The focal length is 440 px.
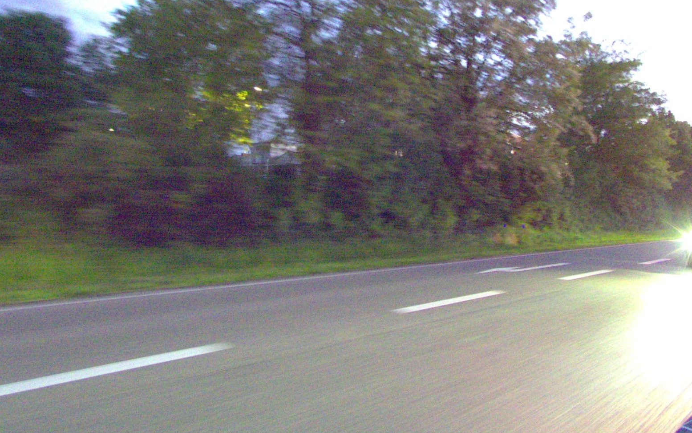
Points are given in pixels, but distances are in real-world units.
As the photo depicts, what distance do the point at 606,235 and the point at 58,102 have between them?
112 feet

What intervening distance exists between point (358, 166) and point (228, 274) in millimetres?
6701

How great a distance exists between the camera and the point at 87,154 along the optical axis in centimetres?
1089

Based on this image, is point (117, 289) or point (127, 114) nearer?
point (117, 289)

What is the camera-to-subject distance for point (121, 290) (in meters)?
7.89

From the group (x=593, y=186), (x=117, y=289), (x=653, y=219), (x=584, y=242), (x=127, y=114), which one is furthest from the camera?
(x=653, y=219)

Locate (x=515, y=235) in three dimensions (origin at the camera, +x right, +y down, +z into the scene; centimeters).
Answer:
(812, 86, 2129)

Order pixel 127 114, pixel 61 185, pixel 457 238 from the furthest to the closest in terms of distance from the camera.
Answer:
1. pixel 457 238
2. pixel 127 114
3. pixel 61 185

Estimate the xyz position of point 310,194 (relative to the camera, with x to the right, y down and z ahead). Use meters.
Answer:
(-1.29, -0.77, 15.79)

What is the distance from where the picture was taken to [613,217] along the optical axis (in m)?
35.9

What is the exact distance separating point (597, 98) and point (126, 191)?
119 ft

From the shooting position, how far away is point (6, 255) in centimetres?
853

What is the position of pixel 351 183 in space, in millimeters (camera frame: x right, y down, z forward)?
(219, -1304, 18184)

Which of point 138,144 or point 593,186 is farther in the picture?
point 593,186

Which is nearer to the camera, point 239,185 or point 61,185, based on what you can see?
point 61,185

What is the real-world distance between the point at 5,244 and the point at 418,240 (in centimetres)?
1269

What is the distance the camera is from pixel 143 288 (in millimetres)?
8108

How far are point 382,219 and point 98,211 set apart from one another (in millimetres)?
10948

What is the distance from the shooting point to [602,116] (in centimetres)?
3339

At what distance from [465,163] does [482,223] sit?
3.26m

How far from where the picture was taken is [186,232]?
478 inches

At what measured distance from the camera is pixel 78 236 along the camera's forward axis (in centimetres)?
1027

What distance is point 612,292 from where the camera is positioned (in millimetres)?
8644
